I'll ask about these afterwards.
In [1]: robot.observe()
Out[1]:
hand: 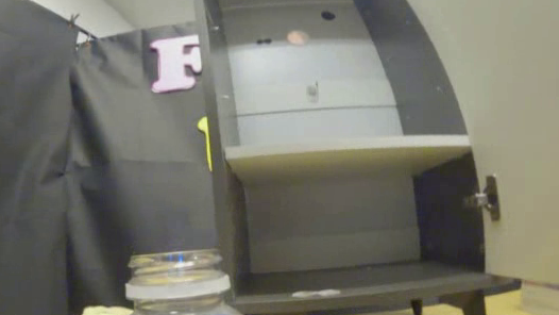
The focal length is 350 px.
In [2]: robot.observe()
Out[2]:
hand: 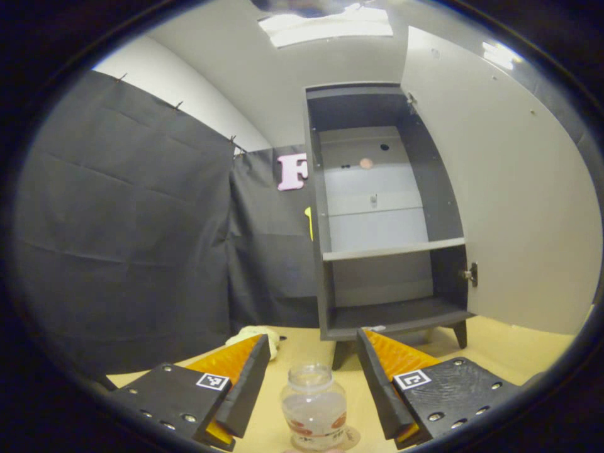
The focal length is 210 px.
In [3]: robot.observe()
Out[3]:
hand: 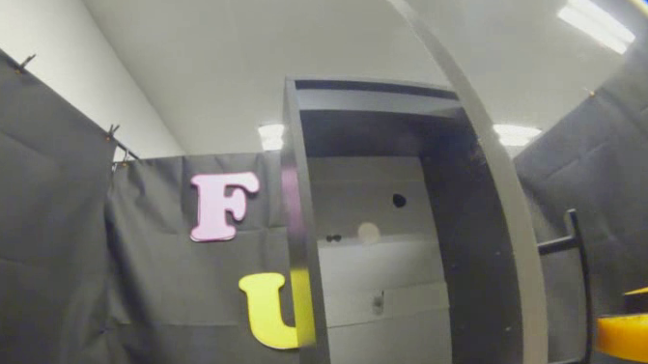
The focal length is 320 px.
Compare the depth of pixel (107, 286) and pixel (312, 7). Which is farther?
pixel (312, 7)
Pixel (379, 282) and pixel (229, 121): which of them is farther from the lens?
pixel (229, 121)
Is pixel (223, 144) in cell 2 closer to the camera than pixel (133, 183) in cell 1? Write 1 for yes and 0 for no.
0
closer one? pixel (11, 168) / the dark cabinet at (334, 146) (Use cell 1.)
the dark cabinet at (334, 146)
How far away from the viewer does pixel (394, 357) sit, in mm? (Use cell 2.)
89 millimeters
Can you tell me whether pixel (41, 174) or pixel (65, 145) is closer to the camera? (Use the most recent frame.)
pixel (41, 174)
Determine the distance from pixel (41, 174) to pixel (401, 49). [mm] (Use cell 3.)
2306 millimeters
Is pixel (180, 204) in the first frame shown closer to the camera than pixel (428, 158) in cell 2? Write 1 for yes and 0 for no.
0
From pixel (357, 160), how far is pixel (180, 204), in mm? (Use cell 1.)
600 millimeters
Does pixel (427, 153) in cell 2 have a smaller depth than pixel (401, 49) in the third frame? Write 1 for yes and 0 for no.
1
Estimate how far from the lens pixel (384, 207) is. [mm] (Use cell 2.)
681 millimeters
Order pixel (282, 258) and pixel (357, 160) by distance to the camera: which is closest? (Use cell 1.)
pixel (357, 160)
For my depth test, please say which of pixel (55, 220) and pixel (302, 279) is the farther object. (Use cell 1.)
pixel (55, 220)
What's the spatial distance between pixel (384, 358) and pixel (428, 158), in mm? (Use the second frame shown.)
637 millimeters
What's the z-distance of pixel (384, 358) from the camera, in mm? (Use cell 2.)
90 millimeters
